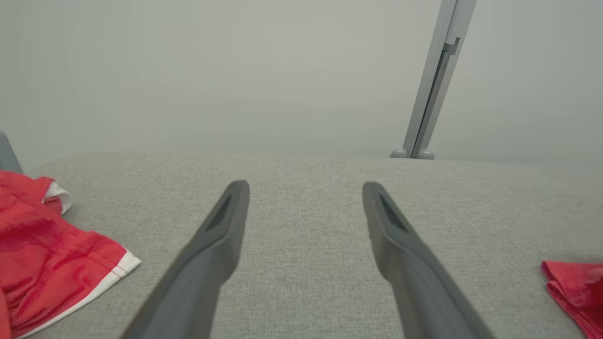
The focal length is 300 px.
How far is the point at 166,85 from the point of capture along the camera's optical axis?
649 mm

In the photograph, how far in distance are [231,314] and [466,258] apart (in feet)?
0.644

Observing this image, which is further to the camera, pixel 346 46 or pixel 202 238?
pixel 346 46

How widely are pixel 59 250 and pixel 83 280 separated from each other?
0.121ft

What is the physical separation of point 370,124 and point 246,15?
0.350 meters

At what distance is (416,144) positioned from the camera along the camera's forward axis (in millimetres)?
733

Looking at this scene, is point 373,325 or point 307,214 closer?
point 373,325

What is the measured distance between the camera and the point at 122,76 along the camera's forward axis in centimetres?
63.8

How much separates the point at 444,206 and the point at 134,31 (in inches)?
25.23

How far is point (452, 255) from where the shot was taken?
9.85 inches

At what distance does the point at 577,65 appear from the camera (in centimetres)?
61.2

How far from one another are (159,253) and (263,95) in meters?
0.476

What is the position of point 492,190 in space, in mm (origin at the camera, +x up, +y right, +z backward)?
(-26, 235, -353)

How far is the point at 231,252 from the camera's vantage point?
0.083 m

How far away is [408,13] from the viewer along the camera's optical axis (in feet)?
1.874

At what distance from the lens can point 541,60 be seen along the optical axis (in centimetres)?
61.1

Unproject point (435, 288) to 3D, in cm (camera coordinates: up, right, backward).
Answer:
(-2.7, 3.0, -6.4)

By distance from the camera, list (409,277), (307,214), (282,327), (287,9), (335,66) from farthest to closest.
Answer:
(335,66) > (287,9) > (307,214) > (282,327) > (409,277)

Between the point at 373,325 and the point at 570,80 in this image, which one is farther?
the point at 570,80

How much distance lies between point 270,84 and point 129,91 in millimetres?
307

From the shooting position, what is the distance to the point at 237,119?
2.257ft

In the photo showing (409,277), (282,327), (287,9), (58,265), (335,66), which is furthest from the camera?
(335,66)

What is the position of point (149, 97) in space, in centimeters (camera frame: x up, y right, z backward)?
(15.9, -33.3, -66.2)
